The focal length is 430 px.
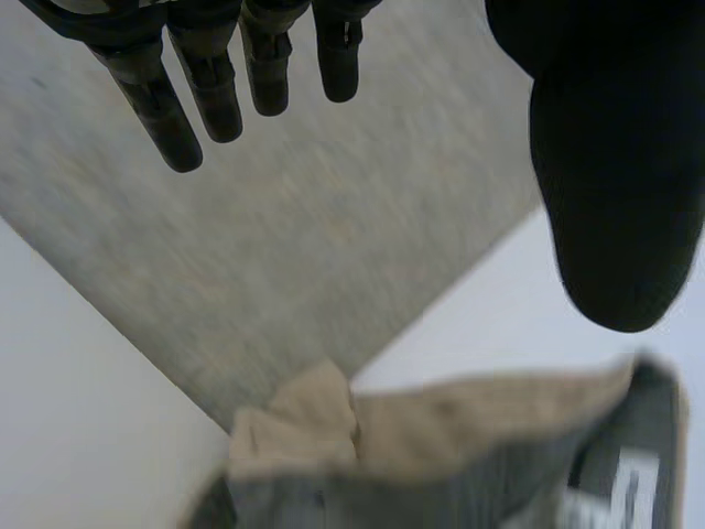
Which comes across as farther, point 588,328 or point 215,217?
point 215,217

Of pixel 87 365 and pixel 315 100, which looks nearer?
pixel 87 365

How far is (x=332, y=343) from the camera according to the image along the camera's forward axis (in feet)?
1.73

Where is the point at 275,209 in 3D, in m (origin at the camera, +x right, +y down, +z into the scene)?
(-0.089, -0.067, 0.498)

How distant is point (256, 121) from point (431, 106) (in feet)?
0.68

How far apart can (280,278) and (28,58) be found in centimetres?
33.9

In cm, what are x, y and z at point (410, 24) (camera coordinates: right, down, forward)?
(6.6, -28.5, 50.2)

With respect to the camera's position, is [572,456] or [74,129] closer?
[572,456]

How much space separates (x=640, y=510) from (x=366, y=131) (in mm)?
430

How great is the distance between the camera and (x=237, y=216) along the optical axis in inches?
19.32

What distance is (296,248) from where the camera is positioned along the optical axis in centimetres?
50.7

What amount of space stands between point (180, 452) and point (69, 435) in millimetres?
106

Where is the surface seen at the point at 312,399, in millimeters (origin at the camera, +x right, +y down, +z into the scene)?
(-44, 141, 465)

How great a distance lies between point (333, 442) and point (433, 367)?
11.8 cm

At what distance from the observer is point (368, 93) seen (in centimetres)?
50.2

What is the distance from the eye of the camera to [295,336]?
20.42 inches

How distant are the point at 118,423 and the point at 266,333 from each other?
0.17 m

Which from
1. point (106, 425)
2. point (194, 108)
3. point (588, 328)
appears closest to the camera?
point (588, 328)

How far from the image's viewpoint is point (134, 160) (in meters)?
0.46

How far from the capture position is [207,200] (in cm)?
48.3

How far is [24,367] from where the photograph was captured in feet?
1.18

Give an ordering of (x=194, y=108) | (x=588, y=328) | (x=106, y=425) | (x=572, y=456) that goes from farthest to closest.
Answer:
(x=194, y=108) → (x=106, y=425) → (x=588, y=328) → (x=572, y=456)

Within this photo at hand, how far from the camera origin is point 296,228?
1.655 feet
